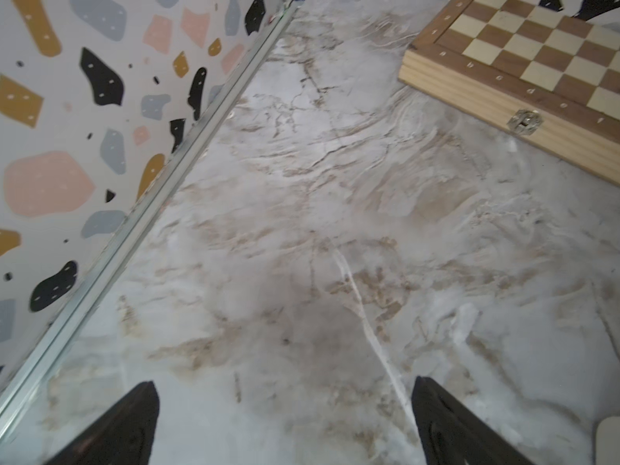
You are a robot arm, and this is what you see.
Seen from the wrist camera, the wooden checkered chessboard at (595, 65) is offset from the fingertips by 25.8 centimeters right.
Along where the gripper points, the separation between its tips and the wooden checkered chessboard is 19.8 centimeters.
